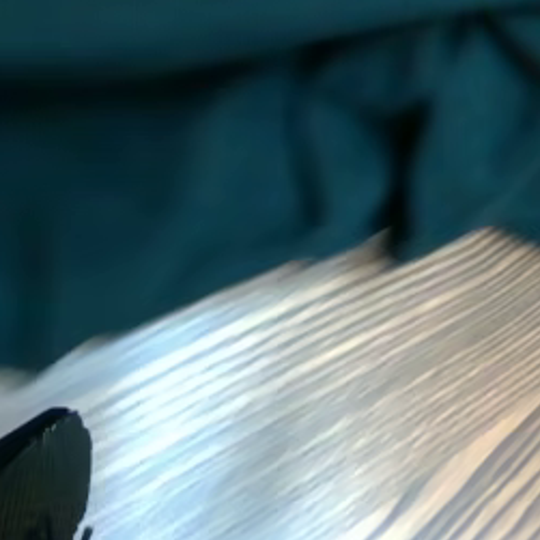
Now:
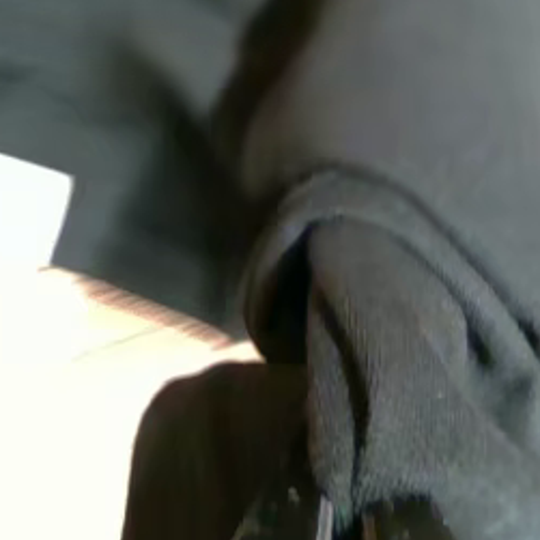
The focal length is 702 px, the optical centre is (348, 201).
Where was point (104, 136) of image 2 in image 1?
out of view
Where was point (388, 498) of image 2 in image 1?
on the gripper
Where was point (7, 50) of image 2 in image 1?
out of view
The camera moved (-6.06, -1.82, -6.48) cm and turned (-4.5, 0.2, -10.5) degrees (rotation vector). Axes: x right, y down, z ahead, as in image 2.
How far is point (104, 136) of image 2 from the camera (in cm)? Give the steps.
In image 1: out of view, so can't triangulate
Depth: about 24.0 cm
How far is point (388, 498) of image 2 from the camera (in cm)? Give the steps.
In image 1: it moves with the camera, so can't triangulate
Depth: about 6.8 cm
